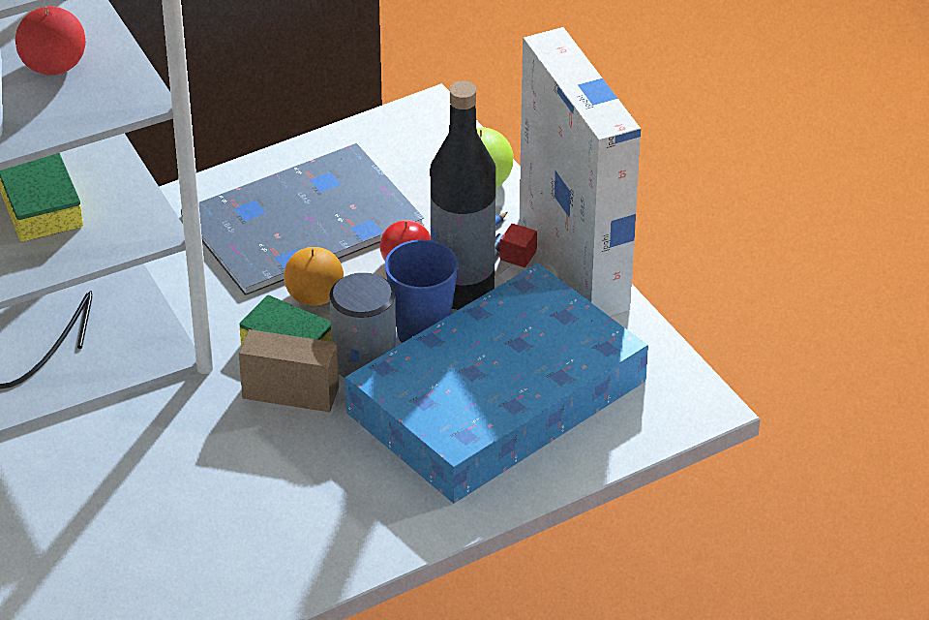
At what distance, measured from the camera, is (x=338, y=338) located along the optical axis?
3.014 metres

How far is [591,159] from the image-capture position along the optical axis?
9.750ft

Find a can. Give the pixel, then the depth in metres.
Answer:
(362, 320), 2.978 metres

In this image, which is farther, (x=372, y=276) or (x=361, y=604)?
(x=372, y=276)

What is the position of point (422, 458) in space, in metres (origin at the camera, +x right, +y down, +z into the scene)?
(-0.046, 0.163, 2.917)

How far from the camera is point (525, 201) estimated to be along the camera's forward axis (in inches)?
126.75

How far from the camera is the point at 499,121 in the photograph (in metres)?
4.566

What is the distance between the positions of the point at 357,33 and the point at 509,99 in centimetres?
105.0

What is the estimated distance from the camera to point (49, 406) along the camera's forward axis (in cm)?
300.6

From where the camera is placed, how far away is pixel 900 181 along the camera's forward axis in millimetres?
4449

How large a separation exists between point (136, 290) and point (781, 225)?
152.6 cm

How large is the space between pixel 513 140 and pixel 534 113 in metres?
1.423

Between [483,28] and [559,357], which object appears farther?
[483,28]

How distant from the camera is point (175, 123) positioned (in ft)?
9.220

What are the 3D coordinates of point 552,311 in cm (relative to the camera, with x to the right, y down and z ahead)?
(10.1, 0.2, 305.1)

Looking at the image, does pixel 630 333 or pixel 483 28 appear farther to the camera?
pixel 483 28

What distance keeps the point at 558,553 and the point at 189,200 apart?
3.782 feet

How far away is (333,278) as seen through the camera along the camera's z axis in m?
3.107

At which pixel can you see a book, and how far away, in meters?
[301, 215], 3.244 meters
